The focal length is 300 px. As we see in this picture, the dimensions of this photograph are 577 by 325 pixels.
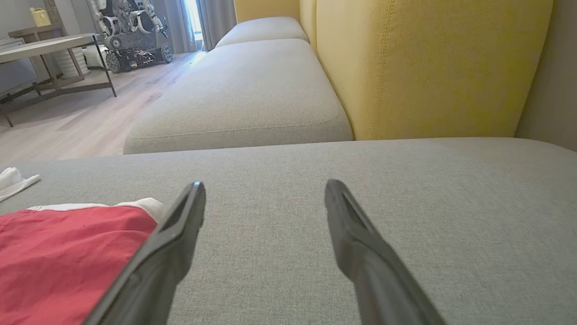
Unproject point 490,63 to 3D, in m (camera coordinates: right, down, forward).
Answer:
(0.359, -0.176, 0.557)

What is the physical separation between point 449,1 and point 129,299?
0.614 meters

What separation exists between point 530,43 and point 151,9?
3.506 metres

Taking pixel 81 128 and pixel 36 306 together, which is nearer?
pixel 36 306

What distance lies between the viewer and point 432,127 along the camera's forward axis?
0.623m

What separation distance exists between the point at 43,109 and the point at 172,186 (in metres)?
2.474

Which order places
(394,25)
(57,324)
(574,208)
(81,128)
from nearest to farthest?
1. (57,324)
2. (574,208)
3. (394,25)
4. (81,128)

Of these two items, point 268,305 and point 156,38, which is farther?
point 156,38

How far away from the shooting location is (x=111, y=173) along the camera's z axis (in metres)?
0.452

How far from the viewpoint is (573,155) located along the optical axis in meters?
0.455

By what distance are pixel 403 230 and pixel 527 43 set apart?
471mm

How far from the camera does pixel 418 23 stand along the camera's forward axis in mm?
527

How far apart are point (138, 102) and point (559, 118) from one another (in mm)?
2190

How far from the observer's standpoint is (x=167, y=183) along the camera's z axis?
0.405 metres

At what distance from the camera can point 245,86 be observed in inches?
33.23

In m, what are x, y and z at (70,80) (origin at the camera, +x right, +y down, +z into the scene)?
(-2.204, -0.832, 2.787)

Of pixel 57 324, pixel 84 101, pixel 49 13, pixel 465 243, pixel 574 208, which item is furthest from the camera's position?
pixel 49 13

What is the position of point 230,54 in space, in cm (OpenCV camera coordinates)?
(-25.6, -47.2, 128.6)

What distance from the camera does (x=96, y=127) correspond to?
5.571 ft

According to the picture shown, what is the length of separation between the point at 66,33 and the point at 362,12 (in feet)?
11.240

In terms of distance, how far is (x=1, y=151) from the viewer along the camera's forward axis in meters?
1.501

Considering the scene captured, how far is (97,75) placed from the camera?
3.003 meters

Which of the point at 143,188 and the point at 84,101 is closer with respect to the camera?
the point at 143,188
